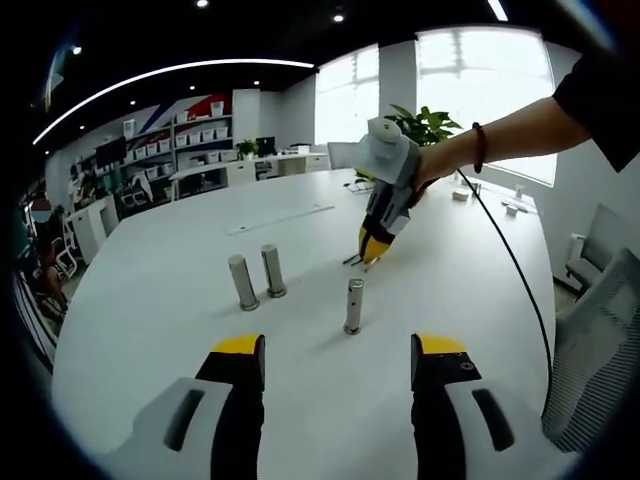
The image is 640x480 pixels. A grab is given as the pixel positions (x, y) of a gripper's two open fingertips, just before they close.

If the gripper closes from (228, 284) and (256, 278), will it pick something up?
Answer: Yes

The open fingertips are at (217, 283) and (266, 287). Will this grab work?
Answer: Yes

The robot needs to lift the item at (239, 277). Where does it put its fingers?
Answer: [[225, 287], [259, 278]]

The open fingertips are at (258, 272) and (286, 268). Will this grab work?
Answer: Yes

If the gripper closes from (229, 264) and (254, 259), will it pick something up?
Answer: No

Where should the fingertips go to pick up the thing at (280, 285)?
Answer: [[255, 269], [291, 272]]

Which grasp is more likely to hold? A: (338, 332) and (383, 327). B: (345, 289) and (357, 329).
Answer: B

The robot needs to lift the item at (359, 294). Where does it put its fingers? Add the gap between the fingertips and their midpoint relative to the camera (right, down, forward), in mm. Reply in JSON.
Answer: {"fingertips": [[335, 306], [372, 309]], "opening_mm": 35, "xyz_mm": [20, 60, 193]}

